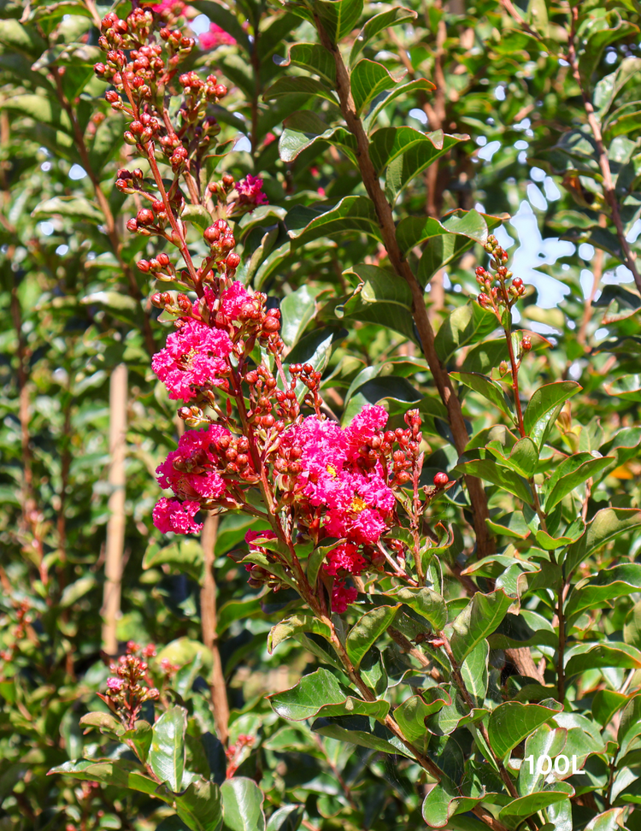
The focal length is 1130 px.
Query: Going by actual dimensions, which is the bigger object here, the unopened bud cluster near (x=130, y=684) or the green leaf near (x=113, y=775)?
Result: The green leaf.
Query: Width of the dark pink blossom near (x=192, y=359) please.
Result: 4 centimetres.
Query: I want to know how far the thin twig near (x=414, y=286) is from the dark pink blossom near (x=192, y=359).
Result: 20 centimetres.
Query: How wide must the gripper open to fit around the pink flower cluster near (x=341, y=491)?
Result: 8 centimetres.
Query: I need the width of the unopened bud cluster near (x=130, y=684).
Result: 3 centimetres.
